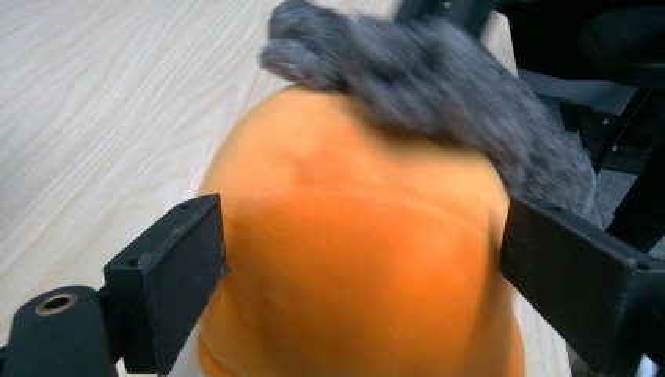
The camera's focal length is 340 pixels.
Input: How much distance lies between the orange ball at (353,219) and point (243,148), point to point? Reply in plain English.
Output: The distance from the orange ball at (353,219) to point (243,148) is 1.6 inches.
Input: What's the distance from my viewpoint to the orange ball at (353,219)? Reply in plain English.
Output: Looking through the camera, the orange ball at (353,219) is about 4.0 inches away.
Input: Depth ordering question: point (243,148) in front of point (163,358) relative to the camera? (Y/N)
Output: N.
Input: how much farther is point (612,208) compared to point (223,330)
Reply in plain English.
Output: Along the viewing axis, point (612,208) lies beyond point (223,330) by 36.5 inches.
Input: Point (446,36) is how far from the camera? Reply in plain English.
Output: From the look of it, point (446,36) is 4.3 inches from the camera.
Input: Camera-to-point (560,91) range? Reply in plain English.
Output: Seen from the camera, point (560,91) lies at a depth of 49.5 inches.
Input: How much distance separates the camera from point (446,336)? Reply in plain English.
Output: Point (446,336) sits 3.7 inches from the camera.
